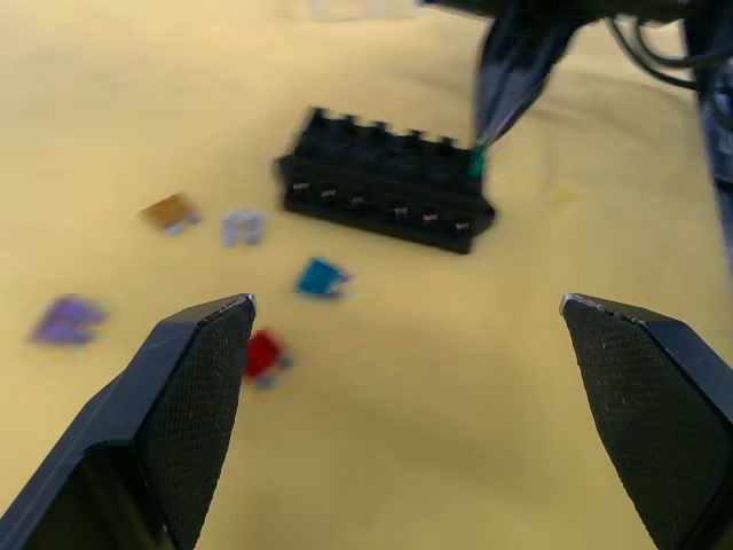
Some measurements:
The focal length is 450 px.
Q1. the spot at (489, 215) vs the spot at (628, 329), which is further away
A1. spot at (489, 215)

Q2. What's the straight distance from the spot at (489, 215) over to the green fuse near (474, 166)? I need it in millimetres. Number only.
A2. 24

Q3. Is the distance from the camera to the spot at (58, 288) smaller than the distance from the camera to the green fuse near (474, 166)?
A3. Yes.

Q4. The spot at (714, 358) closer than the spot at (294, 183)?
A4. Yes.

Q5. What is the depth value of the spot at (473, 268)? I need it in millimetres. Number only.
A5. 200

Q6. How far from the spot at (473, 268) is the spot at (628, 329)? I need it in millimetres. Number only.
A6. 122

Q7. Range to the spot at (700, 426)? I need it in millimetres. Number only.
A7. 61

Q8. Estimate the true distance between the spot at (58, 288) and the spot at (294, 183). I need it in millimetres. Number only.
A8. 103

